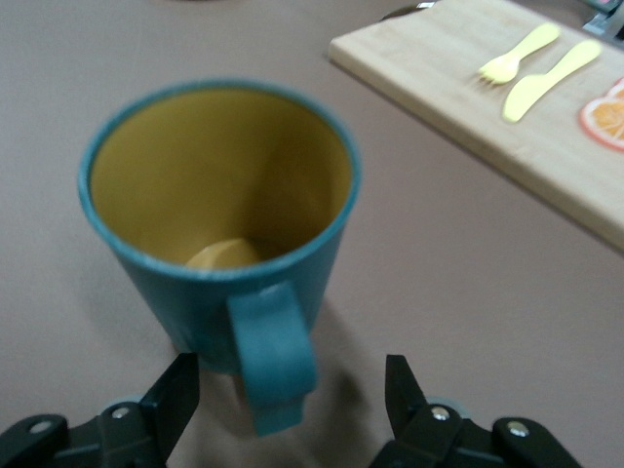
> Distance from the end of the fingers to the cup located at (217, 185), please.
3.6 in
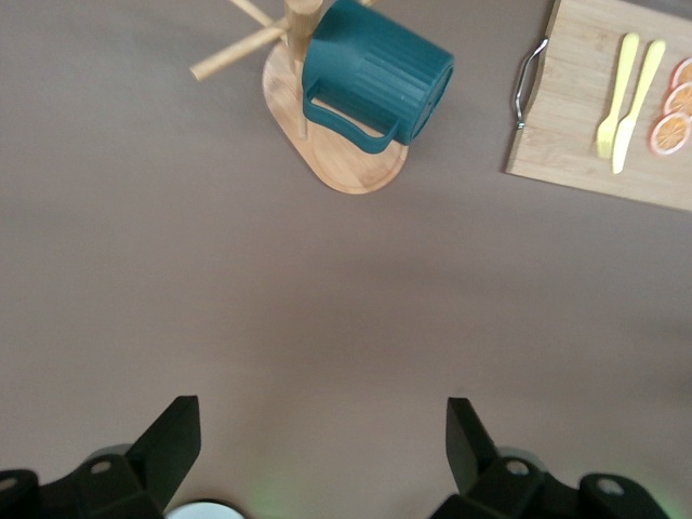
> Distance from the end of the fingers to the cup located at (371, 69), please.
9.6 in
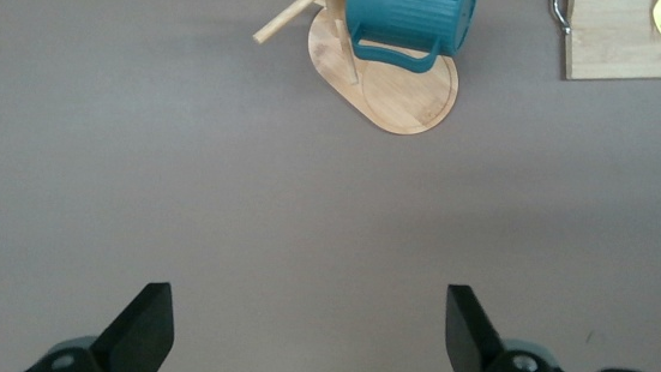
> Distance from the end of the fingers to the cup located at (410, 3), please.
11.1 in
